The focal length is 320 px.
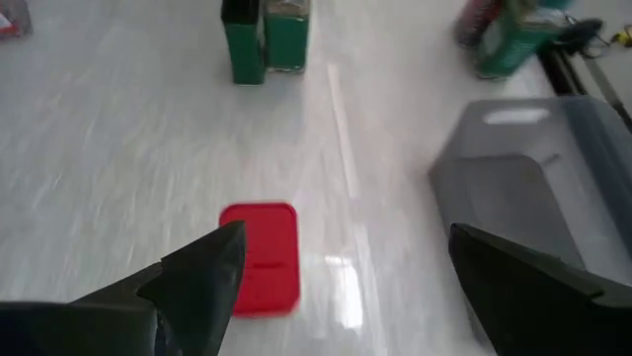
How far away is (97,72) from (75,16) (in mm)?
91

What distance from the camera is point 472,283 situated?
0.09 m

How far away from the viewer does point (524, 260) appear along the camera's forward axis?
7.5 cm

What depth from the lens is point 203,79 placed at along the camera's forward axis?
33.6cm

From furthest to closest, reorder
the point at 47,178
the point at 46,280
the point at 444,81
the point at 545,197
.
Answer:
the point at 444,81, the point at 545,197, the point at 47,178, the point at 46,280

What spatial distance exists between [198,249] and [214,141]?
24.1 centimetres

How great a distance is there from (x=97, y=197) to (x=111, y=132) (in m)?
0.07

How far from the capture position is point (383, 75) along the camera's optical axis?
0.36 m

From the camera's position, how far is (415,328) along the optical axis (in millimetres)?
253

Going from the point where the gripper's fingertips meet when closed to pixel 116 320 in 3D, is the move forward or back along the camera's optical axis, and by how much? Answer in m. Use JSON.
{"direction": "back", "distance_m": 0.062}

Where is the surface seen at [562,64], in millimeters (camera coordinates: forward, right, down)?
(376, 290, -136)

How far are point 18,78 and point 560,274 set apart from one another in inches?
17.48

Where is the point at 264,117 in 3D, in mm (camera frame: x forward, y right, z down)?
(324, -54, -62)

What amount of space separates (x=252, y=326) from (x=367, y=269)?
10.2 cm

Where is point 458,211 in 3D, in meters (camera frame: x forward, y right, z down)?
(0.264, 0.116, 0.026)

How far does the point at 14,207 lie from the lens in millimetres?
263

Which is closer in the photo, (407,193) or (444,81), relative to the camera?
(407,193)

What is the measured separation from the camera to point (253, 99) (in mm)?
331

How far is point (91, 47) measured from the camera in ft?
1.12

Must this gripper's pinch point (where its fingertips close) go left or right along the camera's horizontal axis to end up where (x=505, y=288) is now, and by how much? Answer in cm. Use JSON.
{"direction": "right", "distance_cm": 3.6}

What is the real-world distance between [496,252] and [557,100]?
0.871 feet

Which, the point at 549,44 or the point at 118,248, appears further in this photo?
the point at 549,44

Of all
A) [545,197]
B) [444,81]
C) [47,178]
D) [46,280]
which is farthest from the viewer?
[444,81]

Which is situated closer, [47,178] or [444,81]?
[47,178]

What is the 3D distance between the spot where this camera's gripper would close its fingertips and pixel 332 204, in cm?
18.2

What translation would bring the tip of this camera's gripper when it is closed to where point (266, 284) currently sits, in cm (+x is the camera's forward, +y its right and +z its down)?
(8.5, -4.2, 4.5)

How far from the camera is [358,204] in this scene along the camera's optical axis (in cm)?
29.3
